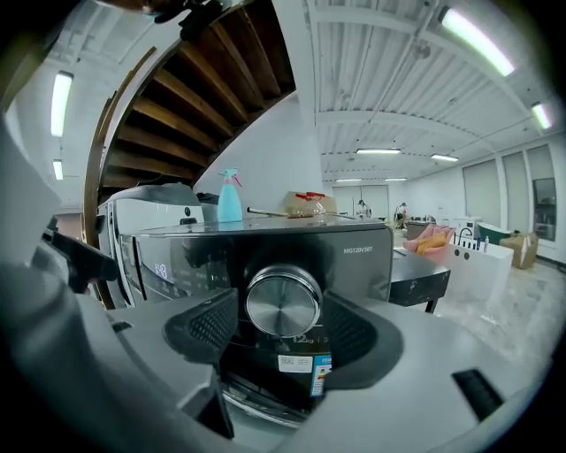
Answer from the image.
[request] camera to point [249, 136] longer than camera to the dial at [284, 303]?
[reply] yes
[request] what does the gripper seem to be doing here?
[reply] it looks like it's about to grip and turn the round knob on the machine's front panel.
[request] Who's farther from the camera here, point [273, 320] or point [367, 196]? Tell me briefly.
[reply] Point [367, 196] is further.
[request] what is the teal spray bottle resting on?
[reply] on top of the washing machine
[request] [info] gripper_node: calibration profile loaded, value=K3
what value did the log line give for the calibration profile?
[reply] the log line gave the value as K3.
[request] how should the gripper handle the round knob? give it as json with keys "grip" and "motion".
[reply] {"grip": "close both fingers gently on opposite sides of the knob", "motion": "rotate slowly around the knob's center without pulling"}
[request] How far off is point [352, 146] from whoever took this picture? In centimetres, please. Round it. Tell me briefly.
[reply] Estimated at 338cm.
